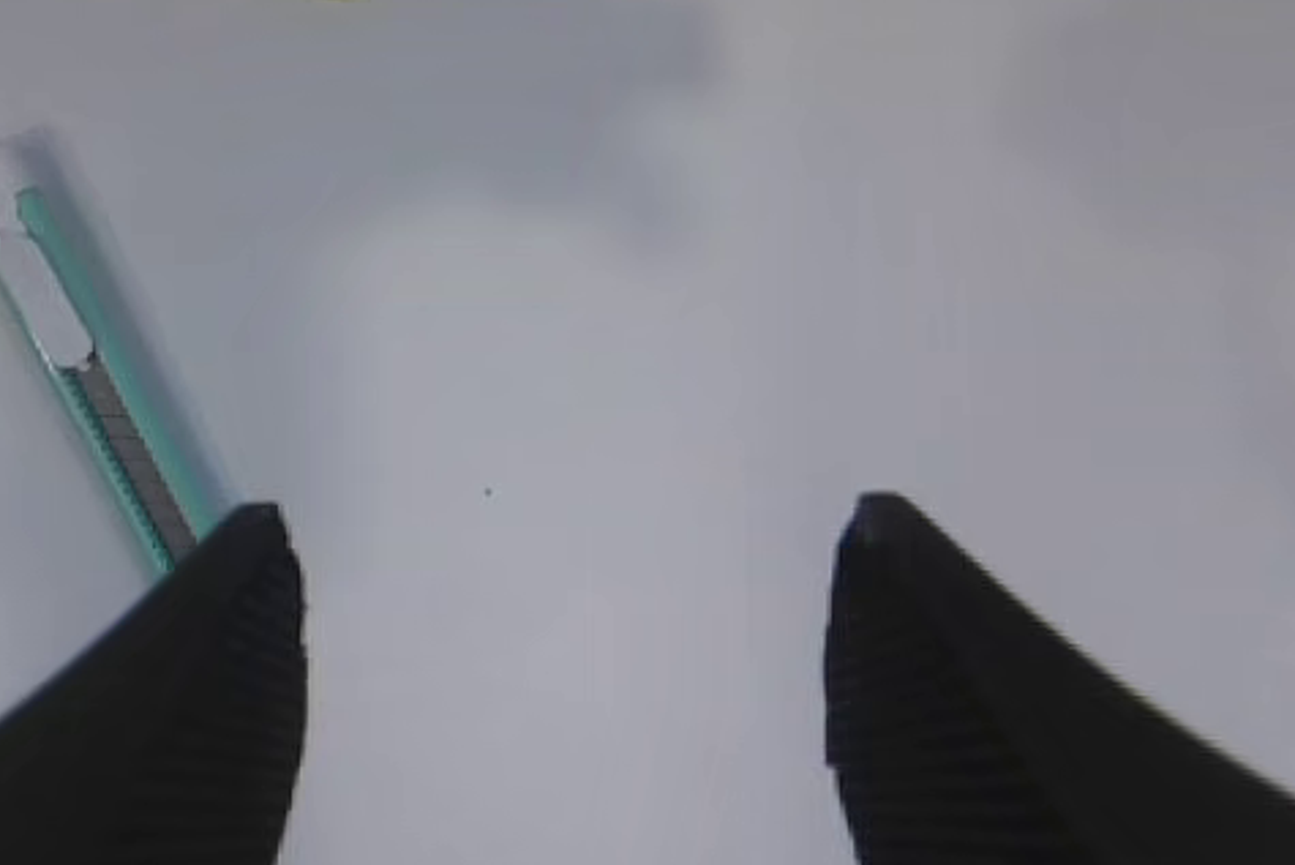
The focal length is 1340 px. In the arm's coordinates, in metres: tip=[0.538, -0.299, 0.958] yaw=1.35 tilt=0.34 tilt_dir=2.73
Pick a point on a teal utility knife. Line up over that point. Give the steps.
Teal utility knife: pixel (6, 214)
Going straight down, the gripper lands at: (491, 303)
Offset right in the image ≈ -0.097 m
Offset up in the image ≈ 0.021 m
Image right, in the arm's axes = (cos(yaw), sin(yaw)) = (cos(1.35), sin(1.35)) = (0.219, 0.976)
Image up, in the arm's axes = (-sin(yaw), cos(yaw)) = (-0.976, 0.219)
Move = offset right · image right + offset up · image up = -0.097 · (0.219, 0.976) + 0.021 · (-0.976, 0.219) = (-0.042, -0.090) m
Target = tip + move = (0.538, -0.299) + (-0.042, -0.090) = (0.496, -0.389) m
Length of the move = √((-0.042)² + (-0.090)²) = 0.099 m
Lined up before the move (within 0.02 m)? 0.099 ≥ 0.02, so no
